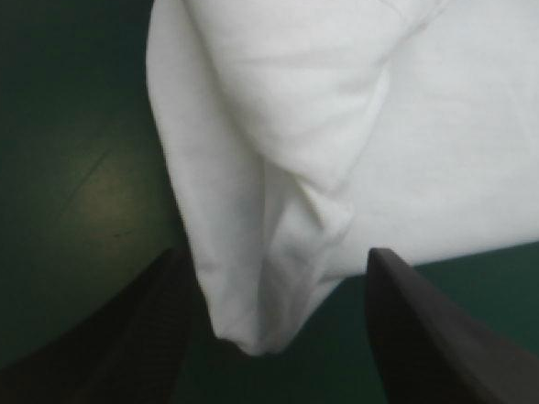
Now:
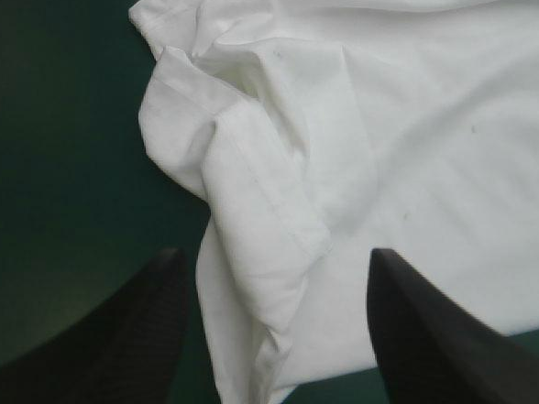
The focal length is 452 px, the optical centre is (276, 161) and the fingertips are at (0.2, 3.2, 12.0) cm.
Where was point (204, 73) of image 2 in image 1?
out of view
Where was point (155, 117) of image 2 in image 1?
out of view
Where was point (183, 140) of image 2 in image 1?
out of view
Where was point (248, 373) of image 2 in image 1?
[257, 267]
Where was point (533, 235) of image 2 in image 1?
out of view
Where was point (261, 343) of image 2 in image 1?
[284, 209]
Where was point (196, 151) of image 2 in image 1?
out of view
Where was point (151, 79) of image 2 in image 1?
out of view
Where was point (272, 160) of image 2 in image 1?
out of view
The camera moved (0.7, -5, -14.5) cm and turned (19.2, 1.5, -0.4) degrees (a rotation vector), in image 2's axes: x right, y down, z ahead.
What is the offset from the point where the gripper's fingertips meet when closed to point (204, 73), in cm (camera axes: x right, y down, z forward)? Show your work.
Same point in image 1: out of view, so can't triangulate
Depth by eye ≈ 31.1 cm
Right of the camera = (x − centre x) × depth / focal length = (204 − 276) × 31.1 / 452 = -5.0 cm
Down from the camera = (y − centre y) × depth / focal length = (73 − 161) × 31.1 / 452 = -6.1 cm
Offset = (right, down, depth) − fingertips = (-5.0, -6.1, 31.1) − (0.2, 3.2, 12.0) = (-5.2, -9.3, 19.1) cm
Would the fingertips close on that exact spot? no
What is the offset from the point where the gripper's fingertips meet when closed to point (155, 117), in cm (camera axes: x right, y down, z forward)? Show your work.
Same point in image 1: out of view, so can't triangulate
Depth by eye ≈ 29.5 cm
Right of the camera = (x − centre x) × depth / focal length = (155 − 276) × 29.5 / 452 = -7.9 cm
Down from the camera = (y − centre y) × depth / focal length = (117 − 161) × 29.5 / 452 = -2.9 cm
Offset = (right, down, depth) − fingertips = (-7.9, -2.9, 29.5) − (0.2, 3.2, 12.0) = (-8.1, -6.1, 17.5) cm
Would the fingertips close on that exact spot? no
